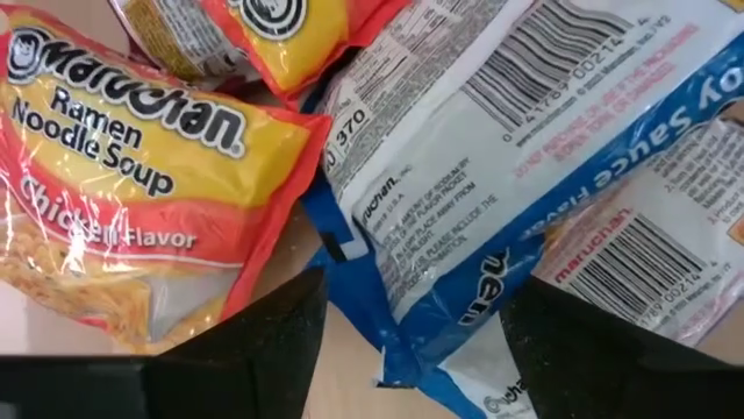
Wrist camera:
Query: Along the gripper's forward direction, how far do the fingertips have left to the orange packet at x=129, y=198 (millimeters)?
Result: About 24 mm along the axis.
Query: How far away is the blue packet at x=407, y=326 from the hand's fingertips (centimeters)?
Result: The blue packet at x=407, y=326 is 1.4 cm away.
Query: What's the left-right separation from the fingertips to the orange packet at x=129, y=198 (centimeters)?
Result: Roughly 9.4 cm left.
